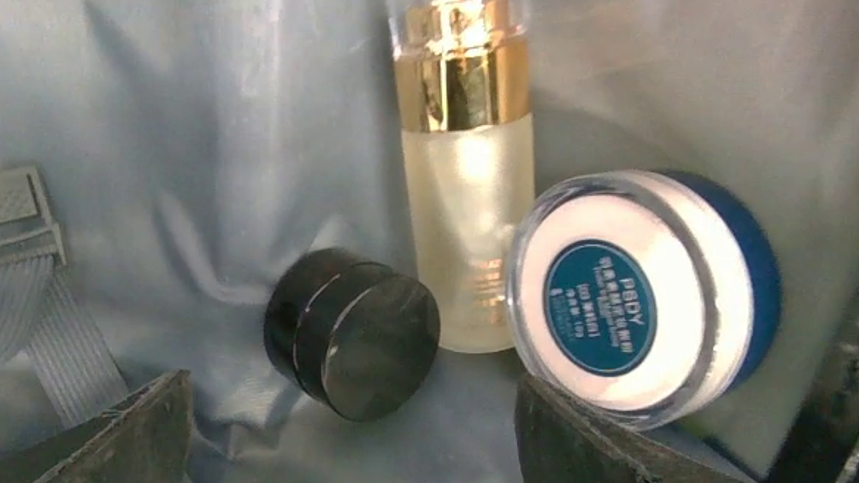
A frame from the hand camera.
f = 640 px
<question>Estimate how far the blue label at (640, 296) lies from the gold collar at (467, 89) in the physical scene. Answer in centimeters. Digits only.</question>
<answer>6.8</answer>
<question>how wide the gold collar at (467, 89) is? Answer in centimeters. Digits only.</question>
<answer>3.5</answer>
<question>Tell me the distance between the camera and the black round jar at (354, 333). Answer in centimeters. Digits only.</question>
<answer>17.6</answer>
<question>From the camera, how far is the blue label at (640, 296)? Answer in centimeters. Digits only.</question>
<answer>14.9</answer>
